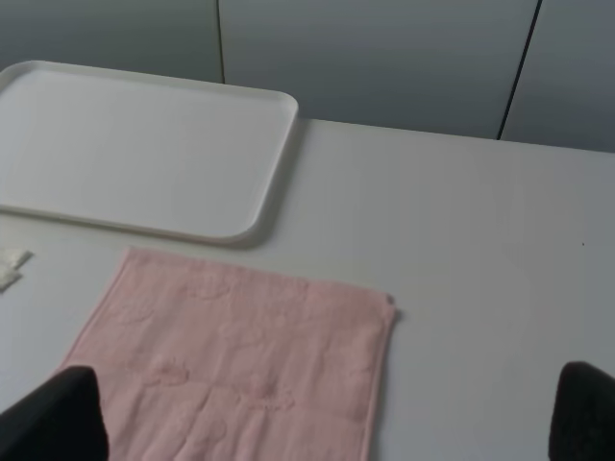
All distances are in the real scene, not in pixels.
Straight-line distance, the point at [155, 131] to the point at [512, 203]: 0.38 meters.
From where the picture was taken, the point at [124, 80] is about 0.69 meters away.
Comparing the point at [158, 330] and the point at [294, 140], the smaller distance from the camera belongs to the point at [158, 330].
